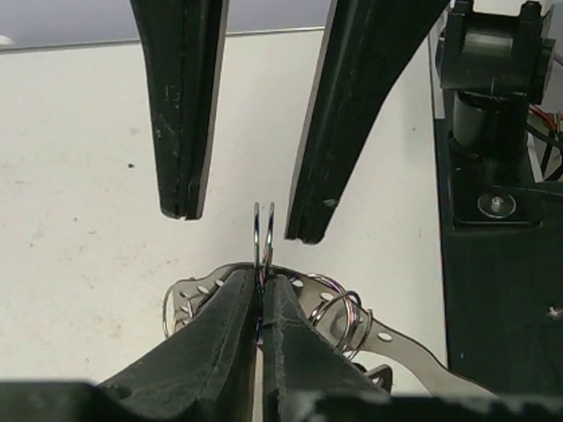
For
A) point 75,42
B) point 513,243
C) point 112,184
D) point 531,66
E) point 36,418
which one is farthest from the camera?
point 75,42

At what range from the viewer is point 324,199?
124 mm

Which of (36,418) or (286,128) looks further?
(286,128)

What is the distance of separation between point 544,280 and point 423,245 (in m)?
0.094

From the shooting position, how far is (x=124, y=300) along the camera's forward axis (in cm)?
48.2

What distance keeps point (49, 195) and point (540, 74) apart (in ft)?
1.524

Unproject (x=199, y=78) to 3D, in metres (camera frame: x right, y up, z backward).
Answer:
(-0.015, 0.025, -0.109)

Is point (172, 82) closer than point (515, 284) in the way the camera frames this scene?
Yes

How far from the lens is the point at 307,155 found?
0.396 ft

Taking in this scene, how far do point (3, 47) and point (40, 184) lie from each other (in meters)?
0.380

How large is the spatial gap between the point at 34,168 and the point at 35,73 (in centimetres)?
20.7

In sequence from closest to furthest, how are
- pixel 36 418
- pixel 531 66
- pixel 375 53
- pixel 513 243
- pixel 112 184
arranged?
pixel 36 418, pixel 375 53, pixel 531 66, pixel 513 243, pixel 112 184

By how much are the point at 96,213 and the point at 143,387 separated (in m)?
0.512

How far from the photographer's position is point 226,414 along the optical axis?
0.083 metres

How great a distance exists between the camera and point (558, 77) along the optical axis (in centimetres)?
60.2

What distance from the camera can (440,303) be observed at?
1.427 feet

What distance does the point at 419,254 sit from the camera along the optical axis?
1.544 feet

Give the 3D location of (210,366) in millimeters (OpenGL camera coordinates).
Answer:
(-11, -23, -85)

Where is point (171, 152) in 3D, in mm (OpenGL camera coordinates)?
(-22, 12, -117)

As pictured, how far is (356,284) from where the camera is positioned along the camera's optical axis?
0.460 m

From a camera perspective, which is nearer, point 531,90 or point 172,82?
point 172,82

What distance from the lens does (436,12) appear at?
99 mm

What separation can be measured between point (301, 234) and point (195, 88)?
41 mm
